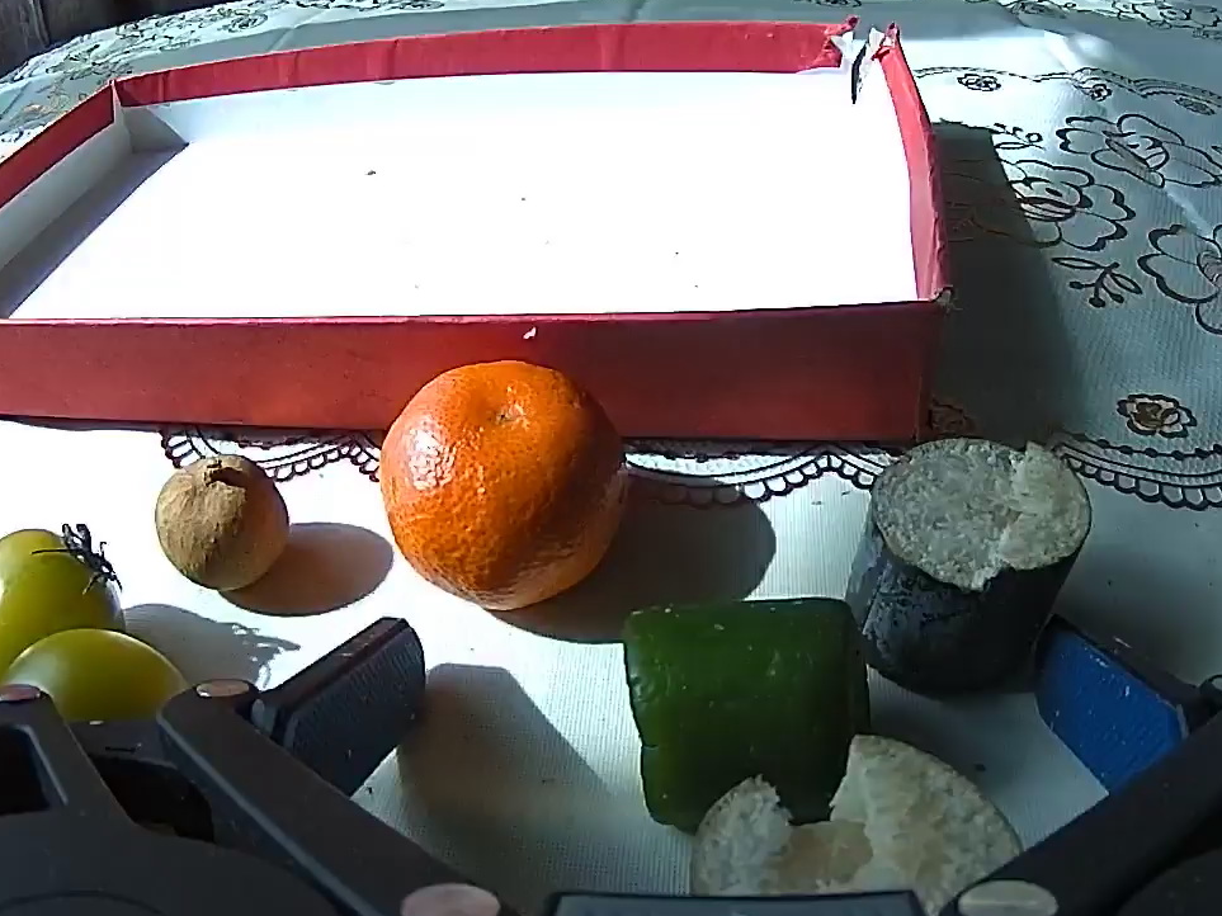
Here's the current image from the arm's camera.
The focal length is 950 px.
Is the orange near x=503, y=470 sitting left or right of the green tomato near x=38, y=585 in the photo? right
I'm curious, is the orange near x=503, y=470 wider than 73 mm? Reply YES or NO. NO
